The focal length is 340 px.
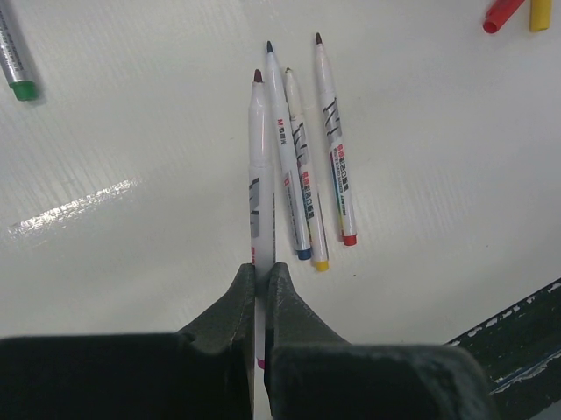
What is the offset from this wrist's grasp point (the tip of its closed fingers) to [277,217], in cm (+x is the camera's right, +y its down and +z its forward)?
(0.3, -2.2, 7.2)

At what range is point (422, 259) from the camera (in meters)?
0.255

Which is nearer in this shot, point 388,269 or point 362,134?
point 362,134

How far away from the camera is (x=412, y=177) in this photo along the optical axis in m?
0.241

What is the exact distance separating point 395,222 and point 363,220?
2.6 cm

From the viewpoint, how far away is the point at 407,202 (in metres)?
0.243

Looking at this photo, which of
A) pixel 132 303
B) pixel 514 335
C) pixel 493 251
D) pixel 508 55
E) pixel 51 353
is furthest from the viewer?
pixel 514 335

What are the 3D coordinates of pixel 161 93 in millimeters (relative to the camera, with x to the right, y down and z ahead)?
(-69, -67, 191)

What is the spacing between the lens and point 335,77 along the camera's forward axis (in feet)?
0.703

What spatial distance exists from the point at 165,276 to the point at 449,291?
0.697 ft

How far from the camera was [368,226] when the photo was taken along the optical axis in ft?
0.782

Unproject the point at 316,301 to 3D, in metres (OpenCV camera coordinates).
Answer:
(0.022, 0.062, 0.238)

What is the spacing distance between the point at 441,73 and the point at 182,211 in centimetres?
19.6

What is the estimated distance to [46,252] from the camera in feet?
0.622

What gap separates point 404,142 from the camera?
23.4 centimetres

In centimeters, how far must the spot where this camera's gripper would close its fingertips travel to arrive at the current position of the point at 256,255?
1.8

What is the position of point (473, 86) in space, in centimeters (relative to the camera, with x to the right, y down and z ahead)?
(13.5, -9.0, 24.0)

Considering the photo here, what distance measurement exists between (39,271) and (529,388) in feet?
1.313

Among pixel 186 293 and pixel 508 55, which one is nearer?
pixel 186 293

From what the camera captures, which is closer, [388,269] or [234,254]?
[234,254]

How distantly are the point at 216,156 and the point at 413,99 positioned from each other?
0.138m

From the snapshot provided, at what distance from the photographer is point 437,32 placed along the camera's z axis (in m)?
0.226

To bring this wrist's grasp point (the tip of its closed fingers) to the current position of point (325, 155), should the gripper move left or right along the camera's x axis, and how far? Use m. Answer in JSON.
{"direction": "right", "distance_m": 0.034}

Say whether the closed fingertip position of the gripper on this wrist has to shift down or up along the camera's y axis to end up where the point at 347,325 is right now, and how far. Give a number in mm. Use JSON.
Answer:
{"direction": "down", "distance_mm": 58}

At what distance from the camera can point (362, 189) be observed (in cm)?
23.2

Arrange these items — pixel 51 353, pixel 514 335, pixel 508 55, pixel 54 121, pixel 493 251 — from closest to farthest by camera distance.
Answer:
pixel 51 353 → pixel 54 121 → pixel 508 55 → pixel 493 251 → pixel 514 335

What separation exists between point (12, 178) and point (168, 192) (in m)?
0.080
